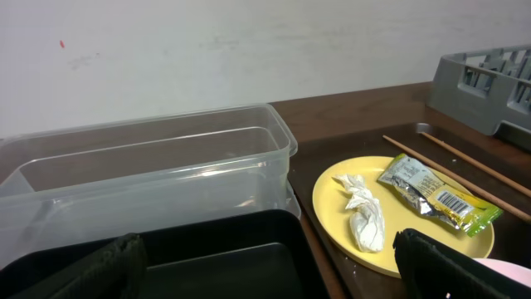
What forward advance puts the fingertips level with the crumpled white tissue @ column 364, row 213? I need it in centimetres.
15.5 centimetres ahead.

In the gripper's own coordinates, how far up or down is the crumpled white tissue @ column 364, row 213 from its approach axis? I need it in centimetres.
You'd move 11.3 centimetres down.

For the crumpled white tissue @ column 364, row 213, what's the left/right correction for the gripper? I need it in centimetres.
Around 10.3 centimetres right.

